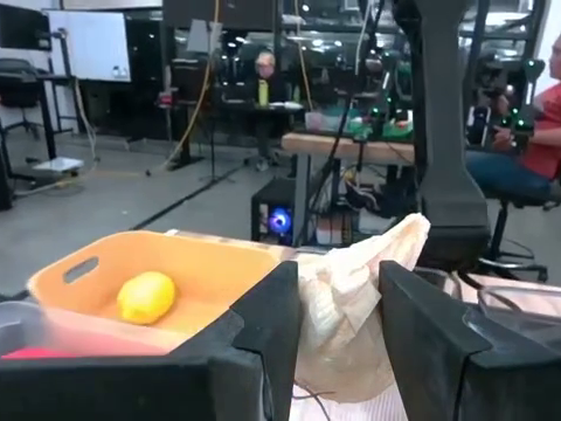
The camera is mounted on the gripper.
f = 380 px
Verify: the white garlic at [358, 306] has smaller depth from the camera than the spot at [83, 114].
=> Yes.
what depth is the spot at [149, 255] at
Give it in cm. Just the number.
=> 45.2
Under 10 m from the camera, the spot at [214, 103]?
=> Yes.
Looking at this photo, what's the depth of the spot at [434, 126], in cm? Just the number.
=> 36.0
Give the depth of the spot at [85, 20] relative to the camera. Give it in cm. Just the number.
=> 411.5
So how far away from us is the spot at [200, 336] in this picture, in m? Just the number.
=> 0.066
